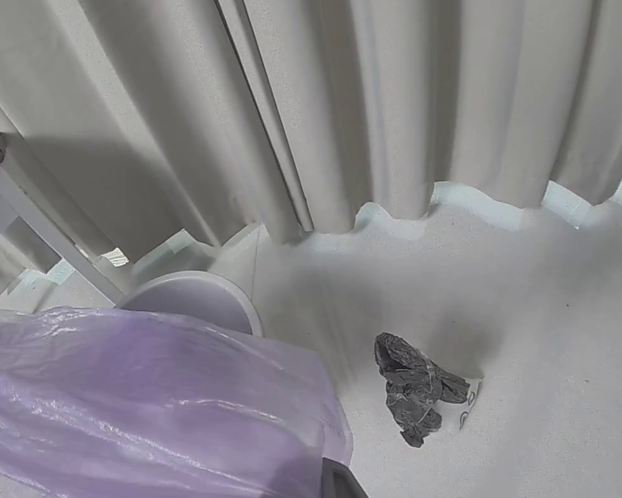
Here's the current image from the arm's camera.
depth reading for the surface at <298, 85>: 0.437 m
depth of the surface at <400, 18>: 0.378 m
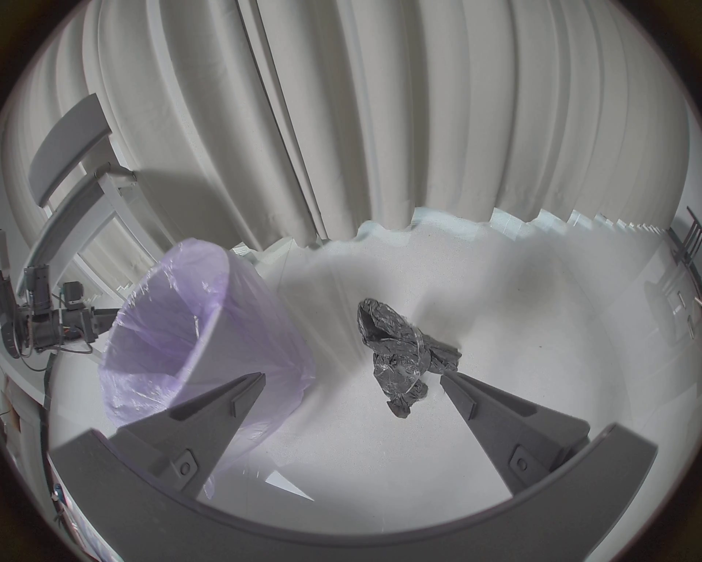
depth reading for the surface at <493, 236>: 0.453 m
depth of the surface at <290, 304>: 0.427 m
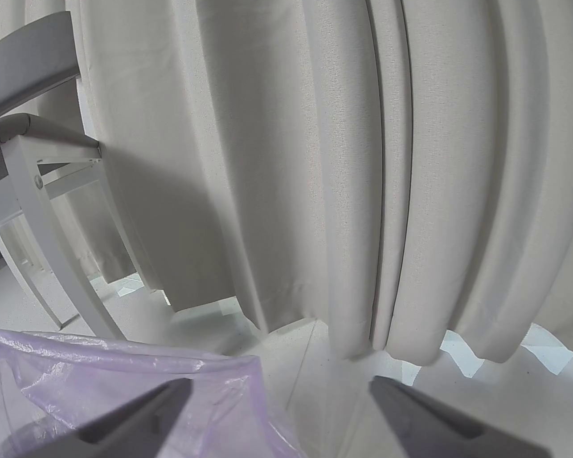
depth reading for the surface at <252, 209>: 0.312 m
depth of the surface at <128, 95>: 0.306 m
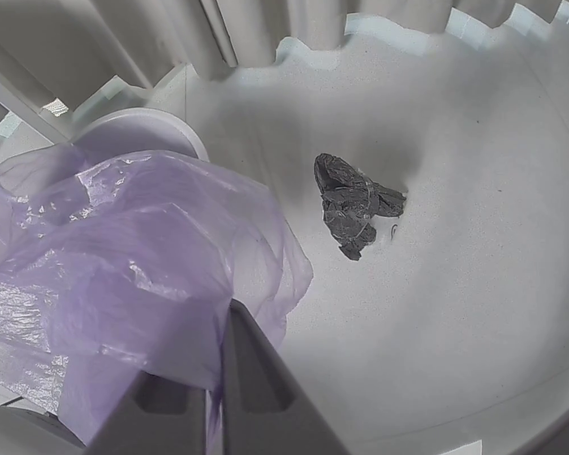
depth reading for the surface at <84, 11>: 0.346 m
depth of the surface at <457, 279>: 0.449 m
